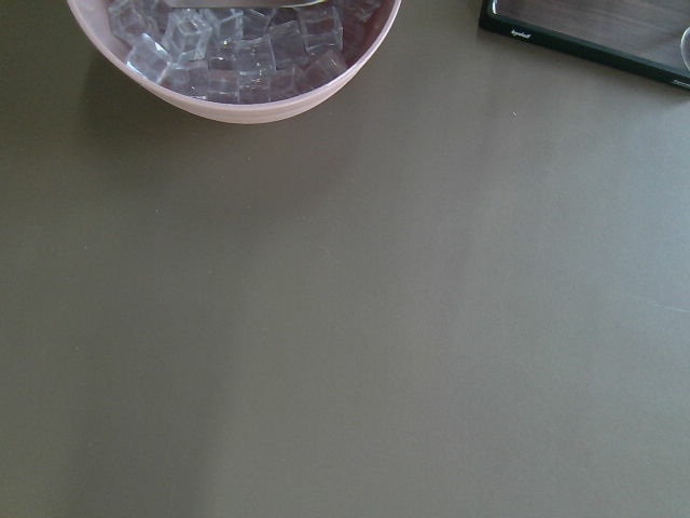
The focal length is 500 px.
Operator: What is the distance between the camera and the spot at pixel (21, 127)? Round it.
Robot: 35 cm
Operator: How far from the spot at pixel (412, 296) is the spot at pixel (603, 380)? Round it.
Robot: 16 cm
Operator: The spot at pixel (375, 114) is how far from the camera? Round it.
Robot: 38 cm
Operator: Depth to the spot at pixel (603, 380), please. Round it.
Robot: 38 cm
Operator: Let me know the depth of the spot at pixel (253, 422). Round it.
Robot: 35 cm
Operator: Estimate the distance between the camera and the spot at pixel (266, 372). Round it.
Robot: 35 cm
